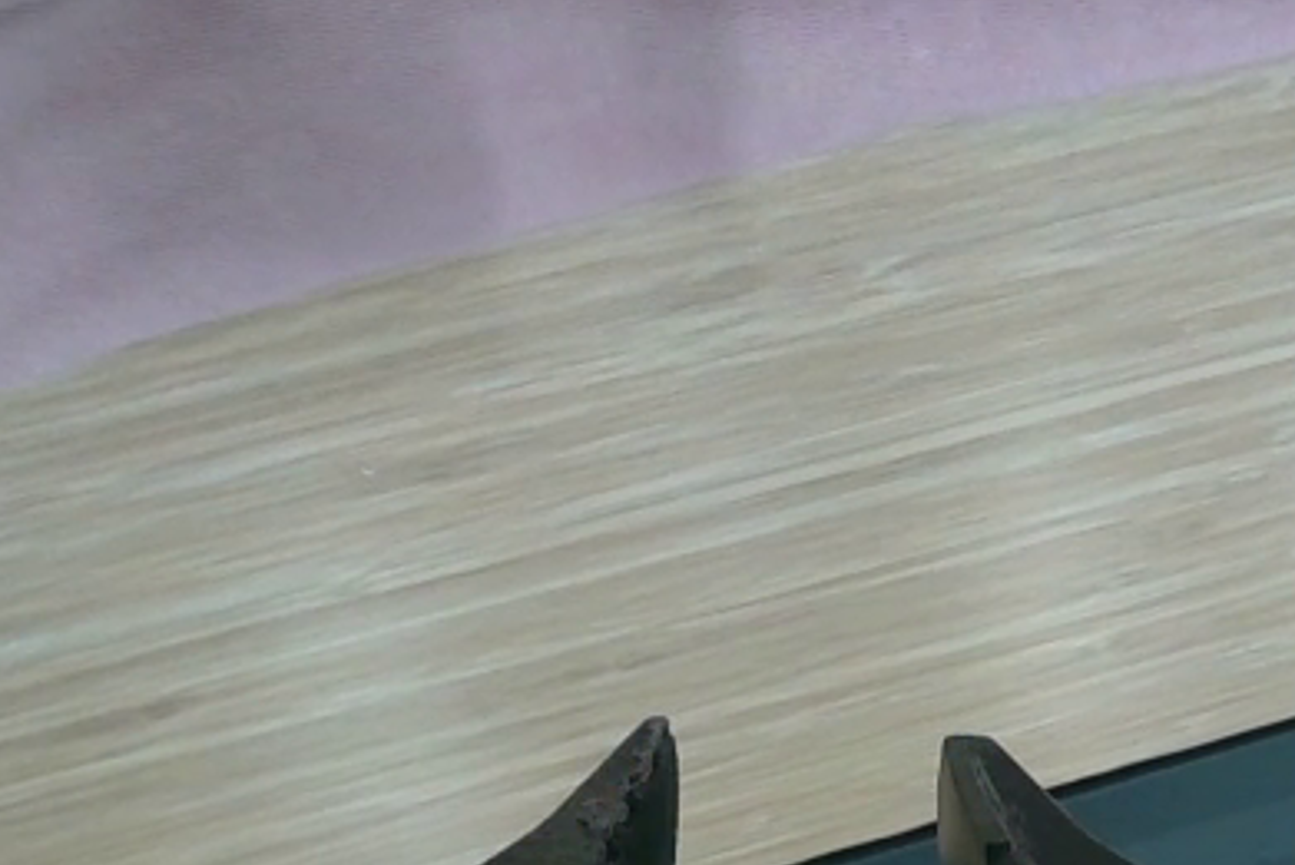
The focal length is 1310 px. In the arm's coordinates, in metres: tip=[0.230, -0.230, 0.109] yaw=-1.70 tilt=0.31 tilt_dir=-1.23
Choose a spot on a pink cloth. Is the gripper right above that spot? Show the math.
Pink cloth: pixel (154, 57)
Spot straight below the gripper: (659, 311)
Offset right in the image ~ -0.064 m
Offset up in the image ~ 0.049 m
Image right, in the arm's axes = (cos(yaw), sin(yaw)) = (cos(-1.70), sin(-1.70)) = (-0.129, -0.992)
Image up, in the arm's axes = (-sin(yaw), cos(yaw)) = (0.992, -0.129)
Move = offset right * image right + offset up * image up = -0.064 * (-0.129, -0.992) + 0.049 * (0.992, -0.129) = (0.057, 0.057) m
Goal = tip + move = (0.230, -0.230) + (0.057, 0.057) = (0.287, -0.173) m
Distance to move = sqrt(0.057**2 + 0.057**2) = 0.081 m
Lined up (within 0.02 m)? 0.081 >= 0.02, so no
